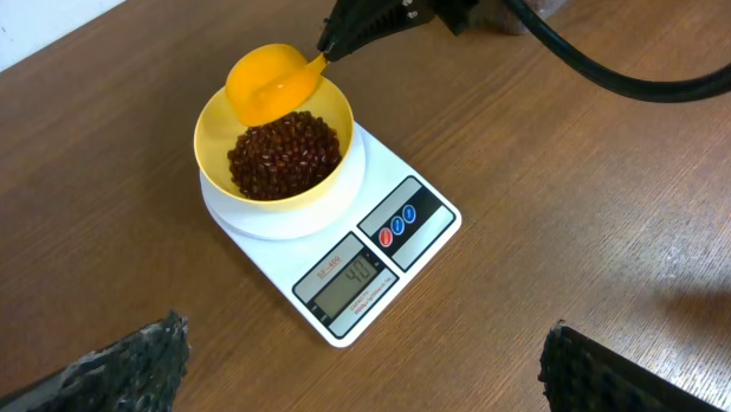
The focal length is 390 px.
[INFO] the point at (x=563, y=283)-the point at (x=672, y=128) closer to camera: point at (x=563, y=283)
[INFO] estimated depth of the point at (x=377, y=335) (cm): 30.7
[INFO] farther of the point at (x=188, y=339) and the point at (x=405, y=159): point at (x=405, y=159)
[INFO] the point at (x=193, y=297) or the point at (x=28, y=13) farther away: point at (x=28, y=13)
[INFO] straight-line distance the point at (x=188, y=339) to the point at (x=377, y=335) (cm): 15.3
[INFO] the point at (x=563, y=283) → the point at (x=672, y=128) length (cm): 20.9
